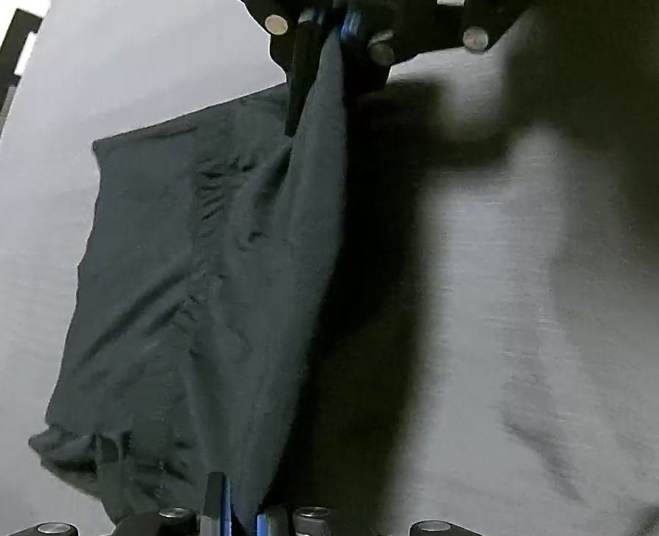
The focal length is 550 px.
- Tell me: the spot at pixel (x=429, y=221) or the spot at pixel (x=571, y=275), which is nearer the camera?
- The spot at pixel (x=571, y=275).
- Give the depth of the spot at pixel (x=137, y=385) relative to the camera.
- About 9.1 inches.
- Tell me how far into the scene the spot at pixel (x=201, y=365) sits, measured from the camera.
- About 8.2 inches.
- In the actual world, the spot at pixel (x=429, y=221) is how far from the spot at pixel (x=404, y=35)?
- About 2.3 inches.
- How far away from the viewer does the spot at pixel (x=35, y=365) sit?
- About 12.5 inches.
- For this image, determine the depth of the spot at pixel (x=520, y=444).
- About 5.5 inches.
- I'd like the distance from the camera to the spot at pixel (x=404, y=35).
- About 5.7 inches.
